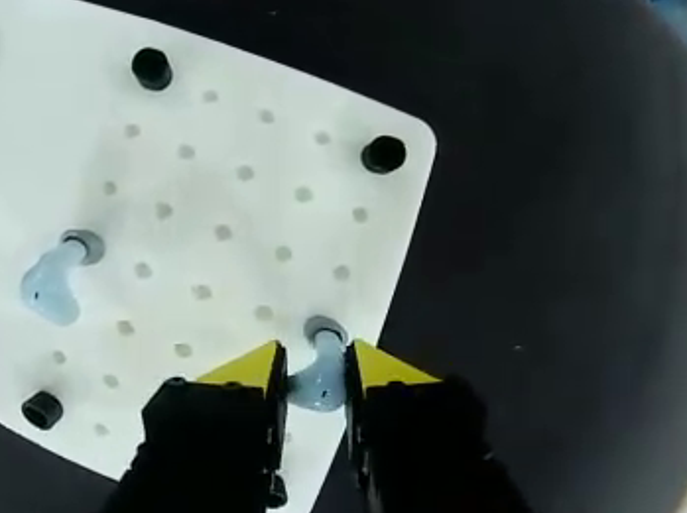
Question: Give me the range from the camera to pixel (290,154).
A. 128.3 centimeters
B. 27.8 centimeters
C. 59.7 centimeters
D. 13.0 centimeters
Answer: D

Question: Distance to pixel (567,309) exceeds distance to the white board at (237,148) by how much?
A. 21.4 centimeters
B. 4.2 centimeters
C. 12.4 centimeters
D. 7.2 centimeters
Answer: B

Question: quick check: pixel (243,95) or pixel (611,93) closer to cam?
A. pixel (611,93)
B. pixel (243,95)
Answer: B

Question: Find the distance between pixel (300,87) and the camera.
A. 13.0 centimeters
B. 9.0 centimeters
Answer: A

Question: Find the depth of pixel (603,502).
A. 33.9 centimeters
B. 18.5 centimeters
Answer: B

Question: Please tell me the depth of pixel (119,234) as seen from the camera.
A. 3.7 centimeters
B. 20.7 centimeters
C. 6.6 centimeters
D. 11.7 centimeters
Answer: D

